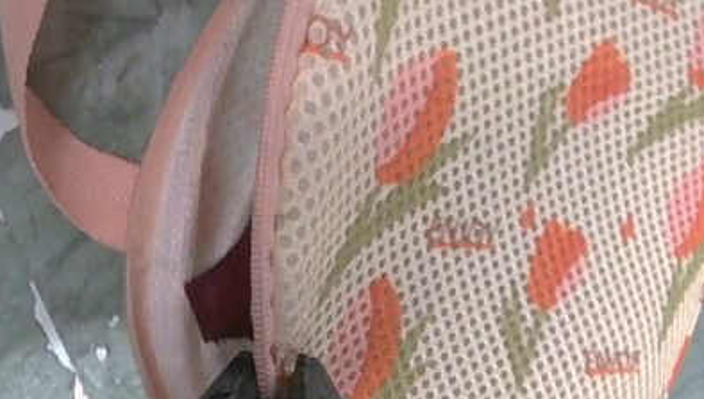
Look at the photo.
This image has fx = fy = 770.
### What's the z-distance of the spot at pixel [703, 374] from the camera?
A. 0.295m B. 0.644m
A.

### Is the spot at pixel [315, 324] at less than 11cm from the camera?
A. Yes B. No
B.

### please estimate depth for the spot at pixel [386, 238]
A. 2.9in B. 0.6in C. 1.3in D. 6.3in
D.

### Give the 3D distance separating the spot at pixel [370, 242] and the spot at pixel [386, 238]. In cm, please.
0.5cm

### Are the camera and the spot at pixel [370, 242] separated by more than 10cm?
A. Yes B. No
A.

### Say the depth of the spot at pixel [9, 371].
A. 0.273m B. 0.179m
B.

